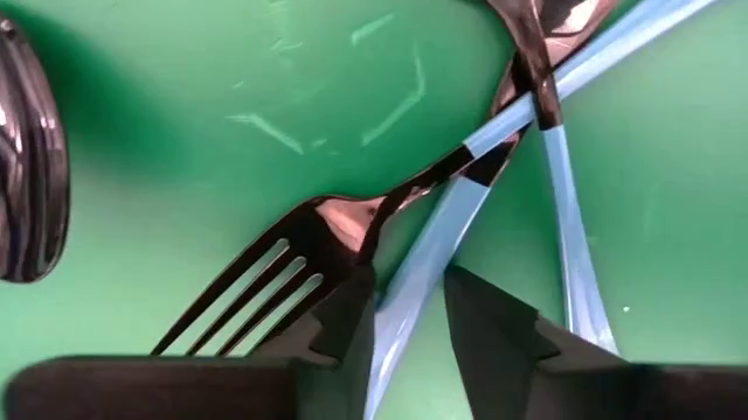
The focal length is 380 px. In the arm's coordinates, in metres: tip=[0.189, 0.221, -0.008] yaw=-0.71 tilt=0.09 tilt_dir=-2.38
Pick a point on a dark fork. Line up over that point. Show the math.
Dark fork: at (306, 243)
Where the gripper would land: (412, 275)
Error right in the picture ≈ -0.027 m
Error up in the picture ≈ 0.016 m
Picture right, in the arm's axes = (cos(yaw), sin(yaw)) = (cos(-0.71), sin(-0.71)) = (0.758, -0.652)
Picture up, in the arm's axes = (-sin(yaw), cos(yaw)) = (0.652, 0.758)
Move = error right × picture right + error up × picture up = -0.027 × (0.758, -0.652) + 0.016 × (0.652, 0.758) = (-0.010, 0.030) m
New position = tip + move = (0.189, 0.221) + (-0.010, 0.030) = (0.179, 0.251) m
Length of the move = √((-0.010)² + 0.030²) = 0.032 m
Lined up to begin with (within 0.02 m)? 0.032 ≥ 0.02, so no
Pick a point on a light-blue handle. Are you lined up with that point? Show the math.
Light-blue handle: at (423, 263)
Where the gripper would land: (412, 275)
Error right in the picture ≈ 0.002 m
Error up in the picture ≈ 0.012 m
Picture right, in the arm's axes = (cos(yaw), sin(yaw)) = (cos(-0.71), sin(-0.71)) = (0.758, -0.652)
Picture up, in the arm's axes = (-sin(yaw), cos(yaw)) = (0.652, 0.758)
Move = error right × picture right + error up × picture up = 0.002 × (0.758, -0.652) + 0.012 × (0.652, 0.758) = (0.009, 0.008) m
New position = tip + move = (0.189, 0.221) + (0.009, 0.008) = (0.198, 0.229) m
Length of the move = √(0.009² + 0.008²) = 0.012 m
Lined up (within 0.02 m)? 0.012 < 0.02, so yes
